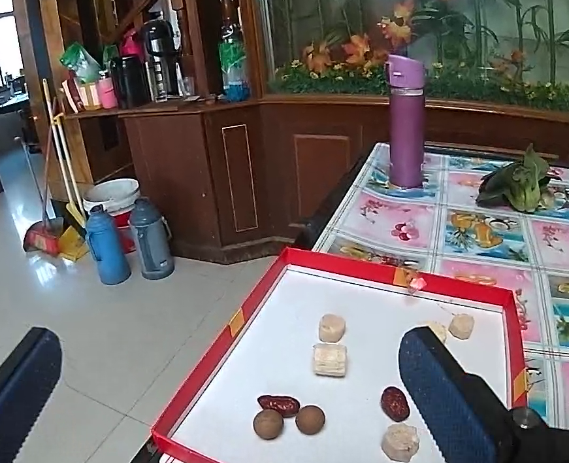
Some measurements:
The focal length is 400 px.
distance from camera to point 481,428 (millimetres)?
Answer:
The depth is 69 millimetres.
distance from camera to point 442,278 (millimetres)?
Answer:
It's 396 millimetres away.
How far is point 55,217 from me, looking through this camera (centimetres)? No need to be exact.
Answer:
Somewhere near 213 centimetres.
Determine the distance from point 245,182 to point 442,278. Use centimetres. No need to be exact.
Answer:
Best guess: 137 centimetres.
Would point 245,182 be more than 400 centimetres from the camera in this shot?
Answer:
no
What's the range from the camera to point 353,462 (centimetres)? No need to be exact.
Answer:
The depth is 25 centimetres.
